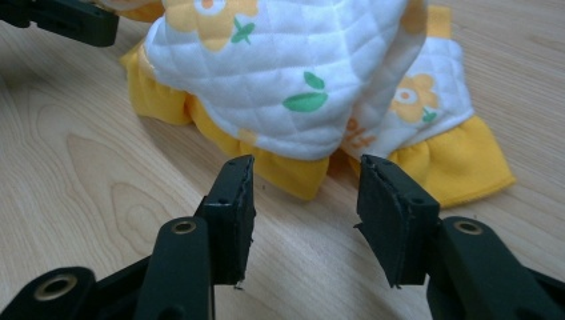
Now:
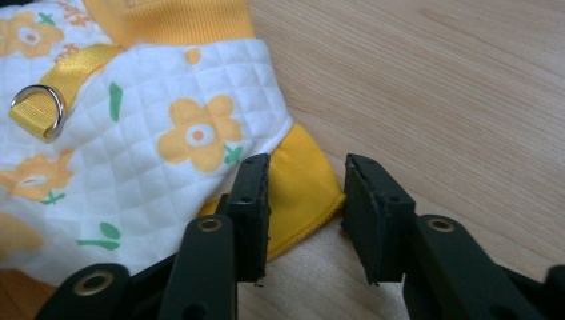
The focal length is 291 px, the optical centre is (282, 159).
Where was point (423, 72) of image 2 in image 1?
[536, 91]
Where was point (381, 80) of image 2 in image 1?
[495, 97]
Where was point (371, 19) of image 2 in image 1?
[478, 45]
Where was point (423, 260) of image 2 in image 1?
on the gripper
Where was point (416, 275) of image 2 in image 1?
on the gripper
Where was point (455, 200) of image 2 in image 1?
out of view
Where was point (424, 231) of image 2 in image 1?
on the gripper
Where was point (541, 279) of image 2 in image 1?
out of view
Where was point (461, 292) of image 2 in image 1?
on the gripper
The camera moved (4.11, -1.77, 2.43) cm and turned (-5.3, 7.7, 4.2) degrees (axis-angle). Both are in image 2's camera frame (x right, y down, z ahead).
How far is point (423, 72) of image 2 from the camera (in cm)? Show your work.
Same point in image 1: (536, 91)
Lens distortion: small
Corrected for the turn = (536, 91) rotated by (5.3, -7.7, -4.2) degrees = (474, 54)
Shift in x = 474 - 423 = 51 px
Pixels from centre = 474 - 282 = 192 px
Depth = (focal length · move right - pixels from centre · move ahead) / shift = (291 · 4.11 - 192 · 2.43) / 51 = (1196.01 - 466.56) / 51 = 729.45 / 51 = 14.3 cm
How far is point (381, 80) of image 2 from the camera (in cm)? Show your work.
Same point in image 1: (495, 97)
Lens distortion: small
Corrected for the turn = (495, 97) rotated by (5.3, -7.7, -4.2) degrees = (439, 61)
Shift in x = 439 - 381 = 58 px
Pixels from centre = 439 - 282 = 157 px
Depth = (focal length · move right - pixels from centre · move ahead) / shift = (291 · 4.11 - 157 · 2.43) / 58 = (1196.01 - 381.51) / 58 = 814.5 / 58 = 14.0 cm
